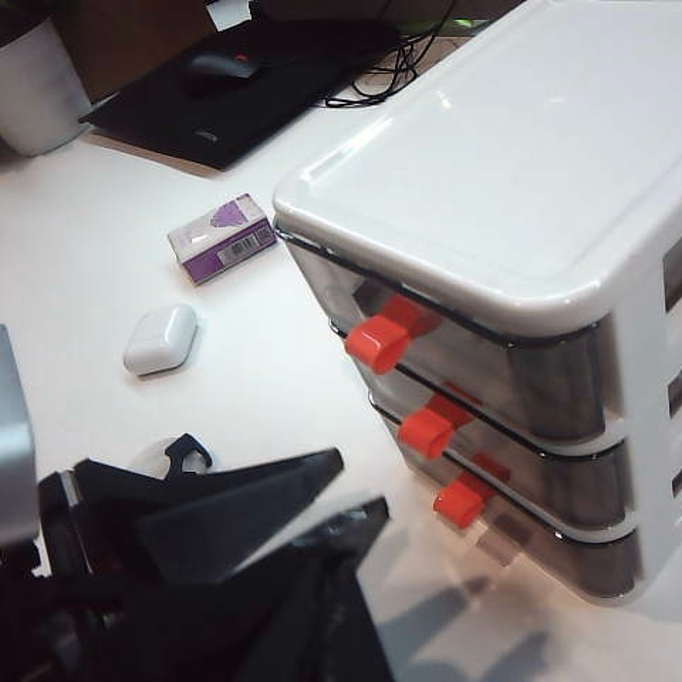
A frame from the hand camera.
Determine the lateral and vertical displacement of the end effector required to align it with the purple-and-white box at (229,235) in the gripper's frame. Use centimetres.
Left: 12.6 cm; down: 11.1 cm.
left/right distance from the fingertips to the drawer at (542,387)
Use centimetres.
Right: 4.5 cm.
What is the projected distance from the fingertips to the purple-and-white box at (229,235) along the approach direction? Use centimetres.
40.2 cm.
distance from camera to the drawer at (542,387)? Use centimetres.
16.5 cm.
